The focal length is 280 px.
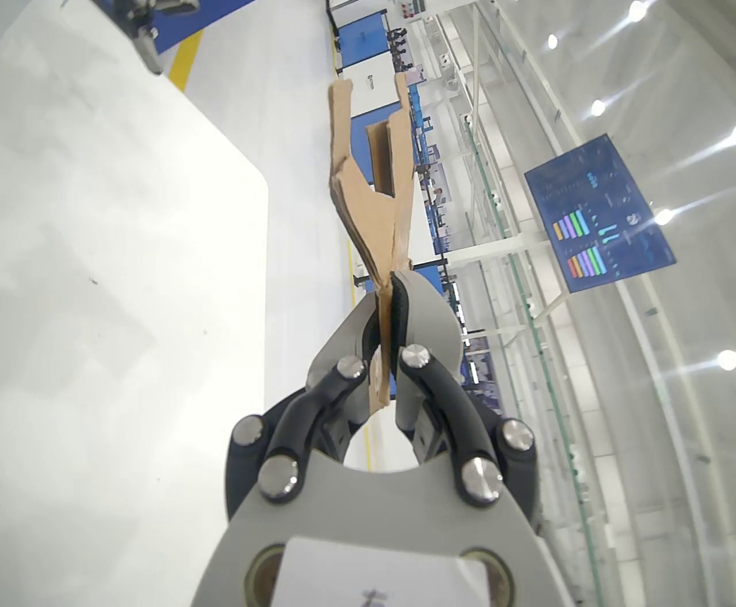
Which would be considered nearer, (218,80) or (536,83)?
(218,80)

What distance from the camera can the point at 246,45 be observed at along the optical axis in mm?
2203

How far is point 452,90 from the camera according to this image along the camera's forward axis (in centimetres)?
510.2

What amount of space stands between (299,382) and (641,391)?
4.807 metres

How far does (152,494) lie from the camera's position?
0.386m

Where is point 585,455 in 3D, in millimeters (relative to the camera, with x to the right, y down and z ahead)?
(3452, 2763, 4421)

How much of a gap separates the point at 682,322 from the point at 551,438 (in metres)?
2.783

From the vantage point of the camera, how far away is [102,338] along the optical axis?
14.54 inches

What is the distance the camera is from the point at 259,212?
2.786 feet

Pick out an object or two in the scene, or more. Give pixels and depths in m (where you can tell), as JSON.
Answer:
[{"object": "bench", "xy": [115, 259], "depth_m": 0.409}, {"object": "carton", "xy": [368, 207]}]

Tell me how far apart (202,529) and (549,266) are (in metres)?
5.251

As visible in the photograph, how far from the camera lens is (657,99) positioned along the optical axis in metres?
2.902

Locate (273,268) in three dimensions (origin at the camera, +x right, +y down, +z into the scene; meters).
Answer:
(-0.779, -0.164, 2.065)

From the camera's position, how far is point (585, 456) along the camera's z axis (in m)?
4.416

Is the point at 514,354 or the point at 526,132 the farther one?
the point at 514,354

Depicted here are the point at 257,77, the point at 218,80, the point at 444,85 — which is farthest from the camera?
the point at 444,85

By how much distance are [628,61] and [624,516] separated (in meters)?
6.370

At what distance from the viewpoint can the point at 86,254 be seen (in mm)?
368
